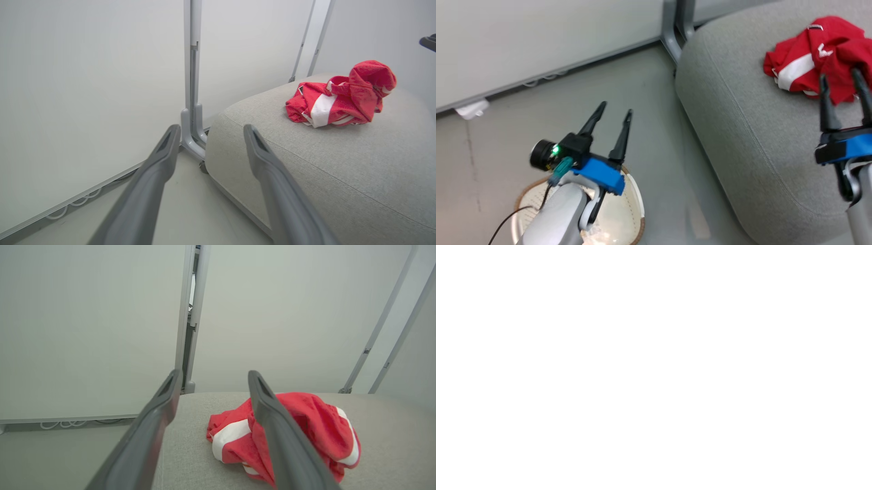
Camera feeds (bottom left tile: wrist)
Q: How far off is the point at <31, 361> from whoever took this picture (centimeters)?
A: 51.8
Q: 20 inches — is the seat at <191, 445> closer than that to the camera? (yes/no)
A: yes
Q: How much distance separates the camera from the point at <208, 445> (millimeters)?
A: 306
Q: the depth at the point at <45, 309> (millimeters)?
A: 475
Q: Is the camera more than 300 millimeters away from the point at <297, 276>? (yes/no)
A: yes
